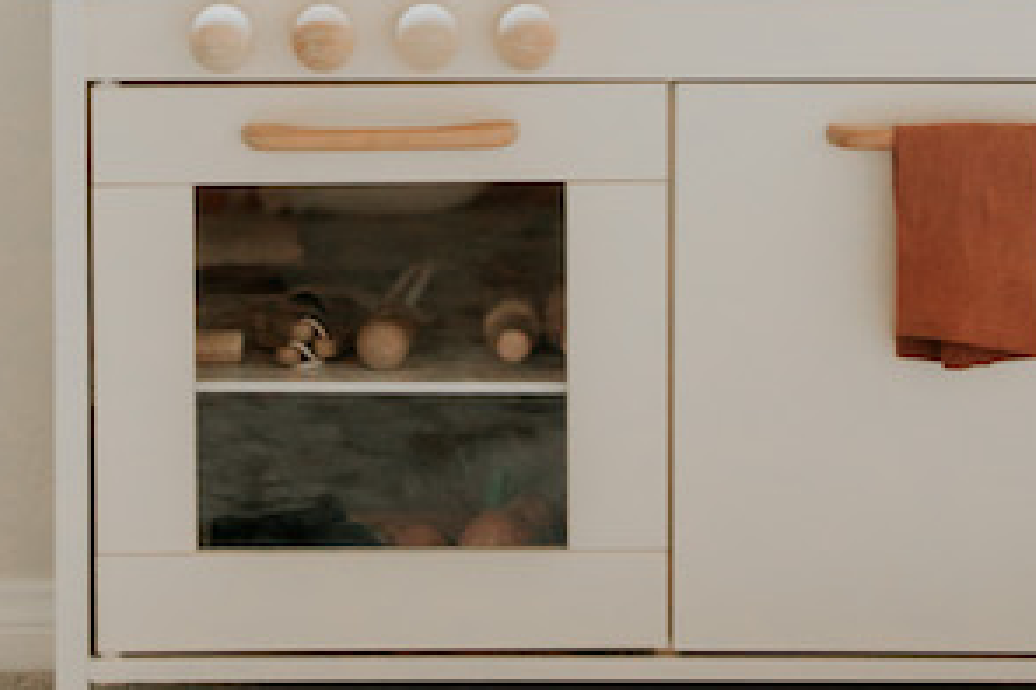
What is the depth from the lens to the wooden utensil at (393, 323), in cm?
247.7
